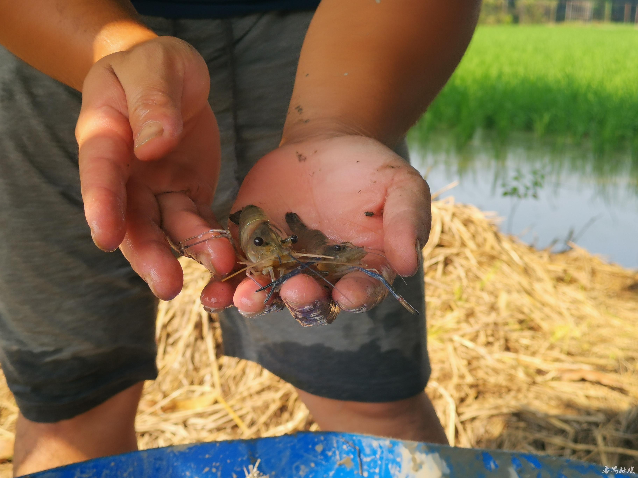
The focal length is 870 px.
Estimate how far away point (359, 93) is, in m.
0.55
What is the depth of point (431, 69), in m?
0.58
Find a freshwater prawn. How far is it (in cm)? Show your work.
Location: (330, 259)
Edge pixels: (286, 221), (417, 310)
Apparent size = √((417 - 286)² + (310 - 221)²) = 158 px
Real size ≈ 9.5 cm
Depth = focal length × real size / apparent size = 870 × 9.5 / 158 = 52.3 cm
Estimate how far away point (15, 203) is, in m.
0.60
